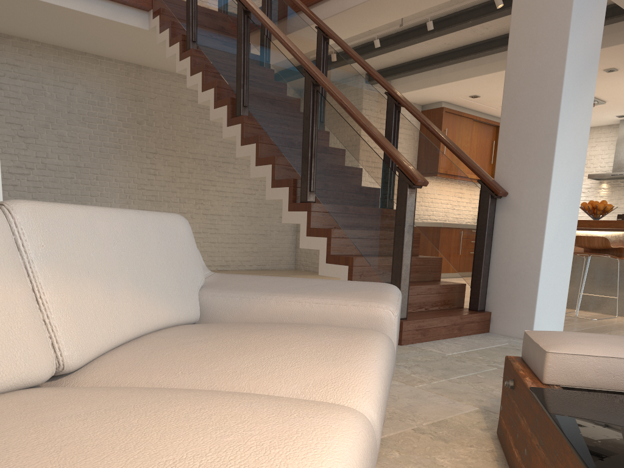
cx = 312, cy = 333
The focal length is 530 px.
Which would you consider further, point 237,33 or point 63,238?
point 237,33

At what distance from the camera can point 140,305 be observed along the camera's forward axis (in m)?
1.48

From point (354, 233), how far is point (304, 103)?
1112mm

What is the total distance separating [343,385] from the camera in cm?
108

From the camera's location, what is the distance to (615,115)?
891 centimetres

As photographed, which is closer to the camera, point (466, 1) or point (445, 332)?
point (445, 332)

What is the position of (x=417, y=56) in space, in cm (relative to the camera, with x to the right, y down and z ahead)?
(141, -369, 709)

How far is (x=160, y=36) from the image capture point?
5807mm

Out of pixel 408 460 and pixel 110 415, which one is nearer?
pixel 110 415

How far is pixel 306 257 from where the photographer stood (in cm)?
937

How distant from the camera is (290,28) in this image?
5540 millimetres

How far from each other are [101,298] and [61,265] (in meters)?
0.14

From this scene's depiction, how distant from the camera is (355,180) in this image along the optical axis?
372 centimetres

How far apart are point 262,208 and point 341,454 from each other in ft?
28.4

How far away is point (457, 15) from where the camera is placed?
5.64 m

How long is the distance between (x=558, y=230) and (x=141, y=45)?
5.53m

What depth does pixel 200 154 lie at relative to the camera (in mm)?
8157

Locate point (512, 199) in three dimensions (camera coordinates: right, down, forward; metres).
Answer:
(1.45, -0.96, 3.83)

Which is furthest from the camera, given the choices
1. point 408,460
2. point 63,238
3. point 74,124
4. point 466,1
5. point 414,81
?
point 414,81

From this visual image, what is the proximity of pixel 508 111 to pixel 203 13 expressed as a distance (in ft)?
10.5

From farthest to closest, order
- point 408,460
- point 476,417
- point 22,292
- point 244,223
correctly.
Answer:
point 244,223 → point 476,417 → point 408,460 → point 22,292

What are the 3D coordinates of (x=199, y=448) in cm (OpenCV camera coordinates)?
(-14, 14, 67)

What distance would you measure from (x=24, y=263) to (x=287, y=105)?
3.58 meters
